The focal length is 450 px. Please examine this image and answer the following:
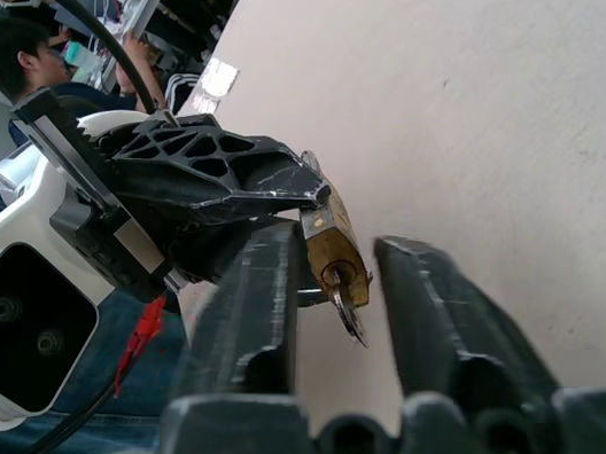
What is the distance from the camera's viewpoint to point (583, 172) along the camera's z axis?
0.149m

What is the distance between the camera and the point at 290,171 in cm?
11.1

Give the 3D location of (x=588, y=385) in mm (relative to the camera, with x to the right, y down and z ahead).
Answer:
(80, 45, 126)

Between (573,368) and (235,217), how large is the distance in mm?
106

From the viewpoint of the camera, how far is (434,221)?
0.627 ft

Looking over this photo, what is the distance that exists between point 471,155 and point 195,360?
0.159 metres

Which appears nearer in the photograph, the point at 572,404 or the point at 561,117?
the point at 572,404

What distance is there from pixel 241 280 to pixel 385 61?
0.766 feet

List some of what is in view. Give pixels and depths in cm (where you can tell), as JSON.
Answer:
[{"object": "person", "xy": [8, 48]}, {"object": "brass padlock", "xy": [332, 247], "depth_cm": 10.0}, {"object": "key", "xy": [349, 320], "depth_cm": 10.4}]

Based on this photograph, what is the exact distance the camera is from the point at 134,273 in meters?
0.143

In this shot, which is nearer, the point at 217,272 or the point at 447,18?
the point at 217,272

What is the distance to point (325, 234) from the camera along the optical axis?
0.099 m

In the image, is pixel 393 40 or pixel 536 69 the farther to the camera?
pixel 393 40

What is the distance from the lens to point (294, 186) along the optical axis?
0.107 meters

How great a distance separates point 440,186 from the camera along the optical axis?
0.646 ft

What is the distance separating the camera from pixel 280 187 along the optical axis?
0.108m

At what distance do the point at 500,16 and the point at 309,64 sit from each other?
0.578 feet

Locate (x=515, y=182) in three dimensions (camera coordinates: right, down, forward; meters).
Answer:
(0.079, -0.016, 0.168)
